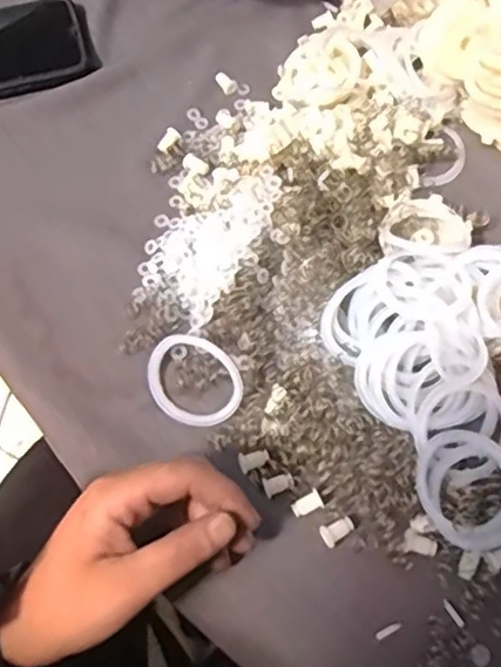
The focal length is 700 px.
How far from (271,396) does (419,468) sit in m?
0.088

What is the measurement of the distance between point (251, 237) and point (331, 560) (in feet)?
0.612

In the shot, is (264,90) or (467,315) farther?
(264,90)

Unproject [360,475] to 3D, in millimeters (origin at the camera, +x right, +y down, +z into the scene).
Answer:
(57, 73, 364)

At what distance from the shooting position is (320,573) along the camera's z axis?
1.158 ft

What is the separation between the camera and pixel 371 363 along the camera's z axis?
1.203ft

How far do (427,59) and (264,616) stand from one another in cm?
36.1

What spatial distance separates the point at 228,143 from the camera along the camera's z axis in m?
0.453

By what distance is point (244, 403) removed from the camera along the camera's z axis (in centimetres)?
39.1

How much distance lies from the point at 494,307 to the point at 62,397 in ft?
0.816

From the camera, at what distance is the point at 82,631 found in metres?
0.309

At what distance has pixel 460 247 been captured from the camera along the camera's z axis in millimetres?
405

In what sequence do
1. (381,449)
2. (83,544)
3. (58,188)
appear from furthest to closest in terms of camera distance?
(58,188), (381,449), (83,544)

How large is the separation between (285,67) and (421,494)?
0.304 m

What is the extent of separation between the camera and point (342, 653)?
34.3cm

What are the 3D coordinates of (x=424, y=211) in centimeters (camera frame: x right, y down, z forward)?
(10.9, -7.7, 43.3)

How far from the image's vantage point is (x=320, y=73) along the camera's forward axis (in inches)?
18.74

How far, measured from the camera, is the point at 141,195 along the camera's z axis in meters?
0.458

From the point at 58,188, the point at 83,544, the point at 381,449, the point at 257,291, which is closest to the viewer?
the point at 83,544

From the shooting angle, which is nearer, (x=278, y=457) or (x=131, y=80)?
(x=278, y=457)

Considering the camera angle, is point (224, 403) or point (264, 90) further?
point (264, 90)

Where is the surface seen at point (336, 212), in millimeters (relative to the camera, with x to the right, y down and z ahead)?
(52, -74, 424)

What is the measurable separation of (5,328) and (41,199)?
3.51 inches
